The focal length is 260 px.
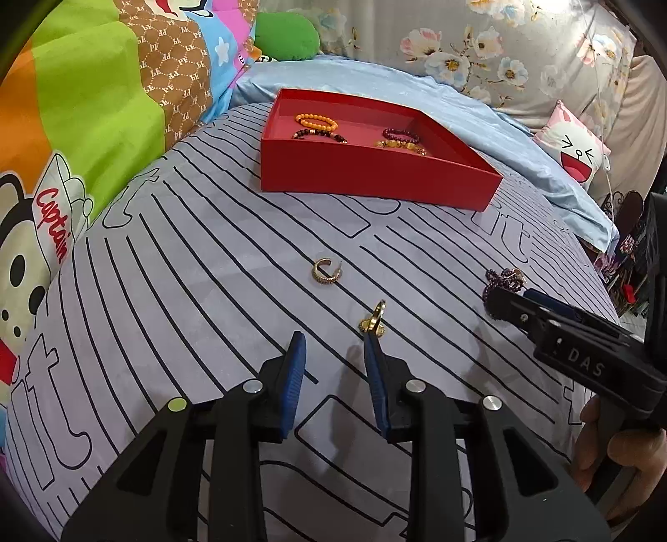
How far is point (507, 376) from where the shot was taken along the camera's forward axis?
0.134m

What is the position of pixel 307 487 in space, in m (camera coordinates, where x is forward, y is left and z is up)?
(0.084, 0.012, -0.097)

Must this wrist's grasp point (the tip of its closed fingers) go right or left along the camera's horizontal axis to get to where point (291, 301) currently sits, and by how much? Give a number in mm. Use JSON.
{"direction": "left", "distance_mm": 24}

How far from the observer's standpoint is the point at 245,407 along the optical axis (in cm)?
6.5

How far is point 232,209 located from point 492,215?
281mm

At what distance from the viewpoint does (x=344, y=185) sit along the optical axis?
0.212 meters

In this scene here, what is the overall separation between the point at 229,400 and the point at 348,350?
7.8cm

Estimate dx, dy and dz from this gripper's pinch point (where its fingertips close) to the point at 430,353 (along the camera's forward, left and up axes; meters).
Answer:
(0.009, -0.058, -0.014)

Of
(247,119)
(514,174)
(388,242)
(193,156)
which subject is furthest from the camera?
(514,174)

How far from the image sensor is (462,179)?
216 mm

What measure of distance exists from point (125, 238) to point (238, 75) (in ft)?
1.543

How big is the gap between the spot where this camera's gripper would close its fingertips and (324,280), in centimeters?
4.1

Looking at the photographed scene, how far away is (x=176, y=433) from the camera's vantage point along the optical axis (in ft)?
0.166

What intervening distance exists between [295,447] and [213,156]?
276 mm

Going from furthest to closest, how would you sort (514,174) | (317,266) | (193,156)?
(514,174) → (193,156) → (317,266)

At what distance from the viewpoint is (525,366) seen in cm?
13.9

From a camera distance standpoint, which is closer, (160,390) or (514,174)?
(160,390)

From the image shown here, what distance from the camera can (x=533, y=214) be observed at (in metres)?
0.302

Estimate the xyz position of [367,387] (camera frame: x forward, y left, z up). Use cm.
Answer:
(12.2, -1.8, -6.0)

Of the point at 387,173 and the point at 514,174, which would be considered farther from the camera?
the point at 514,174

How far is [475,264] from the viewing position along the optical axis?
198 mm

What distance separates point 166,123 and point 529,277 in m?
0.450

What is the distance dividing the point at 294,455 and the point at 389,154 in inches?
8.38

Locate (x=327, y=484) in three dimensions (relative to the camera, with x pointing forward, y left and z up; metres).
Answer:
(0.086, 0.002, -0.097)

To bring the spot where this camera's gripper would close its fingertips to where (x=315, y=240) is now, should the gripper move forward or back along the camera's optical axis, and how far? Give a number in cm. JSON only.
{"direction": "forward", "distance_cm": 5.0}

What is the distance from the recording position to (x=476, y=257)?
8.03 inches

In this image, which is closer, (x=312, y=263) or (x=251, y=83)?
(x=312, y=263)
